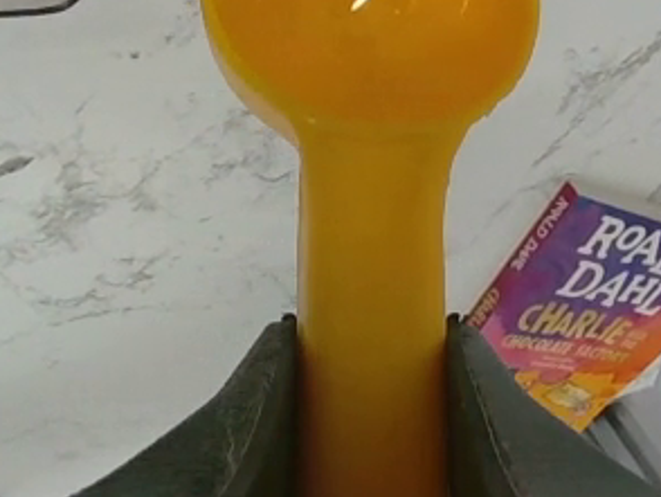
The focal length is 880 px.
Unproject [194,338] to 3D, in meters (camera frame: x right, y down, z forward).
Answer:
(-0.059, 0.039, 0.392)

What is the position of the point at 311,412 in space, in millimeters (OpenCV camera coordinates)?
(-3, 24, 129)

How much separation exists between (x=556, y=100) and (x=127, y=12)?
0.605 ft

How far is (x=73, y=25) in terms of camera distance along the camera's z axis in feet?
0.91

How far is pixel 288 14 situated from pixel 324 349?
5.0 cm

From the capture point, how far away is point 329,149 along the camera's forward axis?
0.13 meters

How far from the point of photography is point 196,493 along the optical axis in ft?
0.26

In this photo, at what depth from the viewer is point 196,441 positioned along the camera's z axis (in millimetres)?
94

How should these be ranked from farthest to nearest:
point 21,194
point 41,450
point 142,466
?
point 41,450 > point 21,194 > point 142,466

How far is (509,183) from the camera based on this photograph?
0.39m

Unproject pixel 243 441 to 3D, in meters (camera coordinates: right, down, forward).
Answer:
(-0.009, 0.020, 0.094)

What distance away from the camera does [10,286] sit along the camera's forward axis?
0.34 m

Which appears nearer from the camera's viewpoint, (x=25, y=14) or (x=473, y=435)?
(x=473, y=435)

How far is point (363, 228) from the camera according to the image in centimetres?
12.8

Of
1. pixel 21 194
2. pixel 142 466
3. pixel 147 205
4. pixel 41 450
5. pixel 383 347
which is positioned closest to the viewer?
pixel 142 466

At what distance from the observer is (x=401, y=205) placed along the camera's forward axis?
0.425 feet

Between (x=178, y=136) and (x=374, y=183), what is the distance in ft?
0.66

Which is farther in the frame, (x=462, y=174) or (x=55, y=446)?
(x=55, y=446)

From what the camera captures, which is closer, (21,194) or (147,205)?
(21,194)

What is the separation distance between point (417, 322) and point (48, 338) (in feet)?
0.87

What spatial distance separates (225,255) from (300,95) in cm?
23.9

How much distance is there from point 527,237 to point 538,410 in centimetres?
32.9

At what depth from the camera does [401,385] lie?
0.13 metres
